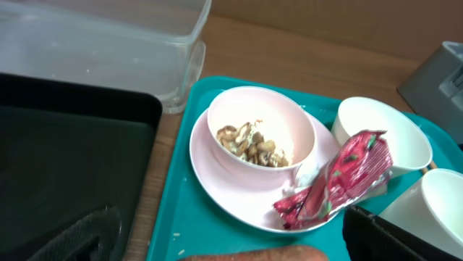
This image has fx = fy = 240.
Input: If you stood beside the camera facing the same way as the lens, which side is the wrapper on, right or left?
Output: Right
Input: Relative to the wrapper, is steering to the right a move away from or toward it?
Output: Toward
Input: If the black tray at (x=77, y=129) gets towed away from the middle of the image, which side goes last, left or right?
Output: Right
